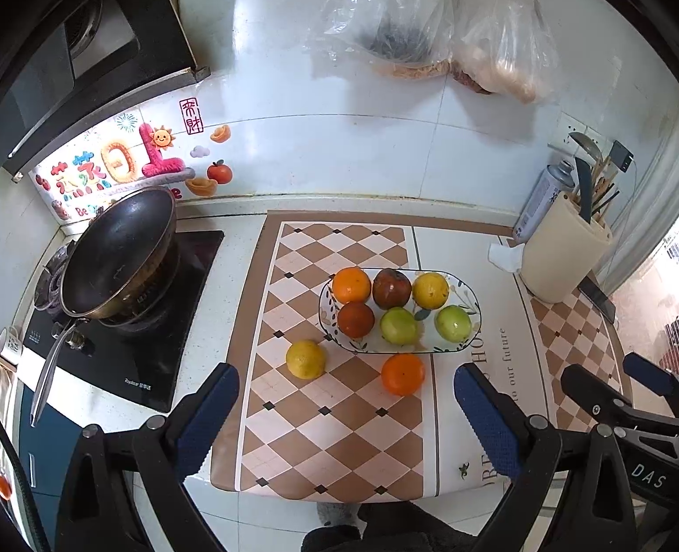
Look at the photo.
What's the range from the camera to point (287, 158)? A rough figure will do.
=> Around 51 cm.
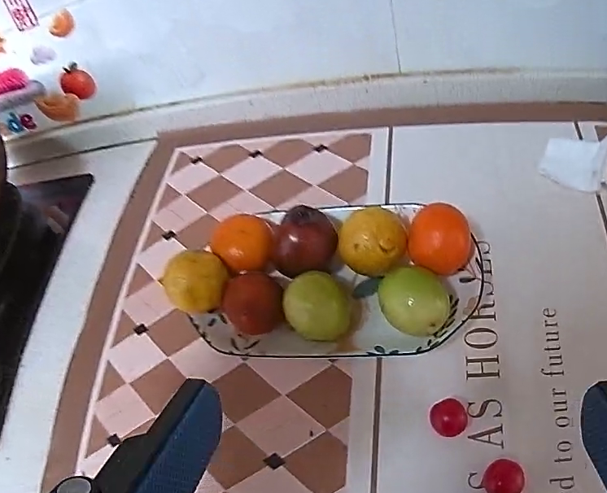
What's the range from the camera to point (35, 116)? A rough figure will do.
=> Around 71 cm.
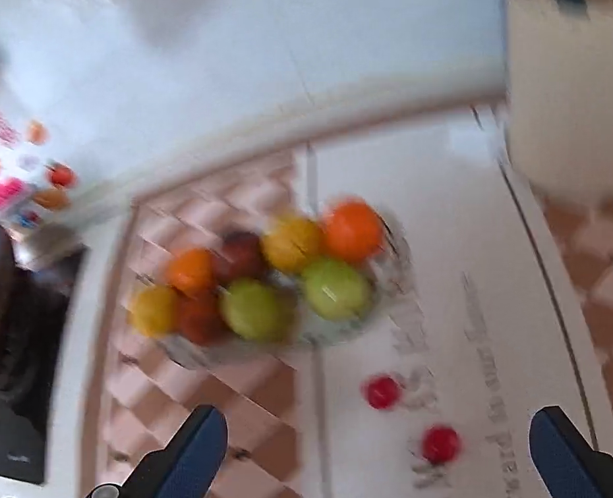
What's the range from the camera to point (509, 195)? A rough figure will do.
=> Around 40 cm.
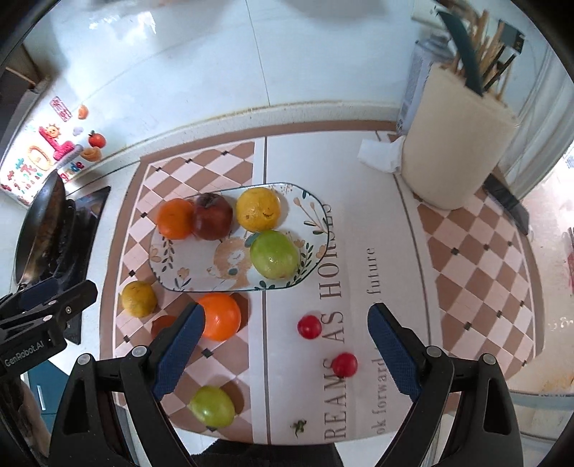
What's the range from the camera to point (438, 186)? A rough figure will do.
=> Around 27 cm.
